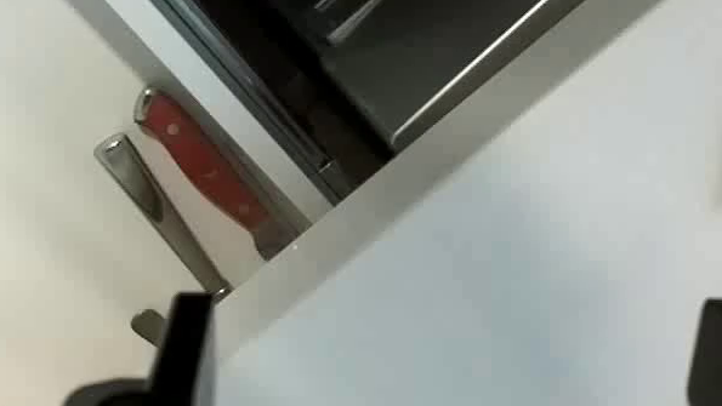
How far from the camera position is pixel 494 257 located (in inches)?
14.51

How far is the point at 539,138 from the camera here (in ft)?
1.151

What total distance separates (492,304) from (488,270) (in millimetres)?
18

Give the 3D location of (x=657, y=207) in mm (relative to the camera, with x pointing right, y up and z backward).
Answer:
(122, -2, -383)

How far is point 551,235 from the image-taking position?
0.373 meters

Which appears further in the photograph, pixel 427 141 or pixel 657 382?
pixel 657 382

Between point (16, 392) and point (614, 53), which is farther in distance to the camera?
point (16, 392)

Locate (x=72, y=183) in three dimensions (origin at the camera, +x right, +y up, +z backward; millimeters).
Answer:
(-148, 10, -446)

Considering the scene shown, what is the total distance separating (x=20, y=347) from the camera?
0.476 metres

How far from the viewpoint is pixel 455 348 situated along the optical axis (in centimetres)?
38.3

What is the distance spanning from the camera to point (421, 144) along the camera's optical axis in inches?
14.64

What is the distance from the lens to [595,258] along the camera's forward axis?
38.5cm

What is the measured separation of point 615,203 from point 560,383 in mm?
91

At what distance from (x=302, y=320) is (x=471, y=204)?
0.081m

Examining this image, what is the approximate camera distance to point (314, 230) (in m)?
0.374

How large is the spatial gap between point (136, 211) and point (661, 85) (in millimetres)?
262

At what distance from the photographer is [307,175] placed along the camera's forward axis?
401 millimetres

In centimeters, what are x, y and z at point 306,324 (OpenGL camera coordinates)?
(-2.2, -4.9, -35.6)

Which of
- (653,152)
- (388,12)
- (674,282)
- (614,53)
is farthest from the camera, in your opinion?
(388,12)

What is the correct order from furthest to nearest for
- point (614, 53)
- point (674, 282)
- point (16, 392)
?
point (16, 392) > point (674, 282) > point (614, 53)

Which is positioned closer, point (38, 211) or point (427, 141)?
point (427, 141)

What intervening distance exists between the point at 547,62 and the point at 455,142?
47mm

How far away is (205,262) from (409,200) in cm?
17.7
